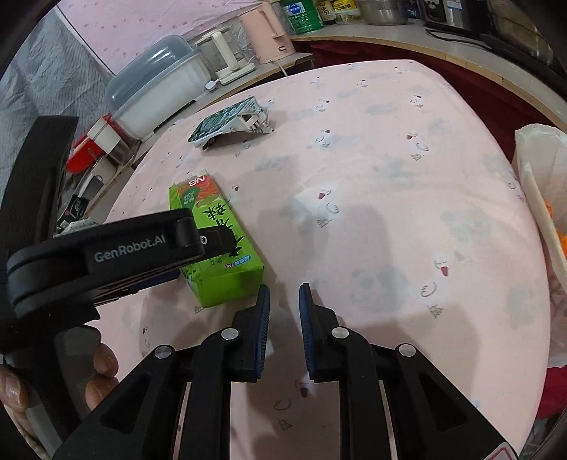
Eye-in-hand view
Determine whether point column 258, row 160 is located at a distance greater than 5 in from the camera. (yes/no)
Yes.

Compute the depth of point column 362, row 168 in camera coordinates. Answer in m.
0.165 m.

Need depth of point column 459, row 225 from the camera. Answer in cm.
10.9 cm.

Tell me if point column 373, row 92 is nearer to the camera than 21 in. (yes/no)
Yes.

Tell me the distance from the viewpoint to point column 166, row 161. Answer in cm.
36.0 cm.

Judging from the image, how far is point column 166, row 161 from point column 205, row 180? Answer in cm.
22.4 cm.

